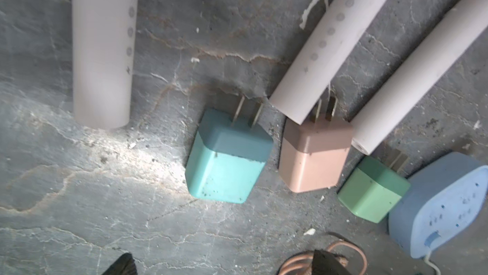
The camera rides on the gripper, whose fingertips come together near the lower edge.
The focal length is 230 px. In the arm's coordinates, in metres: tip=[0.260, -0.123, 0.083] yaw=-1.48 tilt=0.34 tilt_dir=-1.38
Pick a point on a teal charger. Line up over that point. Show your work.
Teal charger: at (226, 158)
Going straight down, the gripper lands at: (198, 194)
Offset right in the picture ≈ 0.016 m
Offset up in the picture ≈ 0.022 m
Picture right, in the arm's axes = (cos(yaw), sin(yaw)) = (cos(-1.48), sin(-1.48)) = (0.091, -0.996)
Picture up, in the arm's axes = (-sin(yaw), cos(yaw)) = (0.996, 0.091)
Move = offset right * picture right + offset up * picture up = 0.016 * (0.091, -0.996) + 0.022 * (0.996, 0.091) = (0.023, -0.014) m
Target = tip + move = (0.260, -0.123) + (0.023, -0.014) = (0.283, -0.137) m
Length of the move = sqrt(0.023^2 + (-0.014)^2) = 0.027 m
Already lined up (within 0.02 m)? 0.027 >= 0.02, so no
